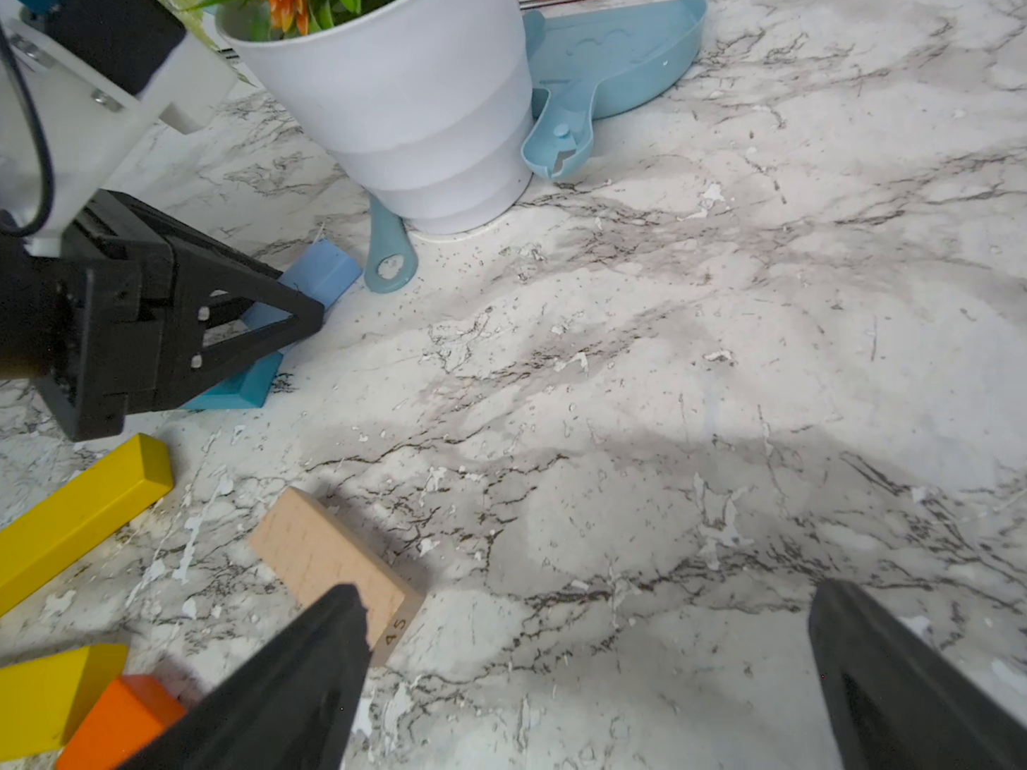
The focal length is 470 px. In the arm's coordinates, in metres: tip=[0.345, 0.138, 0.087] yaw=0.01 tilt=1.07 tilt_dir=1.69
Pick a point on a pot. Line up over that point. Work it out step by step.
Pot: at (408, 87)
Spot straight below the gripper: (625, 643)
Offset right in the picture ≈ -0.068 m
Offset up in the picture ≈ 0.173 m
Picture right, in the arm's axes = (cos(yaw), sin(yaw)) = (cos(0.01), sin(0.01)) = (1.000, 0.010)
Picture up, in the arm's axes = (-sin(yaw), cos(yaw)) = (-0.010, 1.000)
Move = offset right * picture right + offset up * picture up = -0.068 * (1.000, 0.010) + 0.173 * (-0.010, 1.000) = (-0.070, 0.172) m
New position = tip + move = (0.345, 0.138) + (-0.070, 0.172) = (0.275, 0.310) m
Distance to move = sqrt((-0.070)^2 + 0.172^2) = 0.186 m
Lined up to begin with (within 0.02 m)? 0.186 >= 0.02, so no
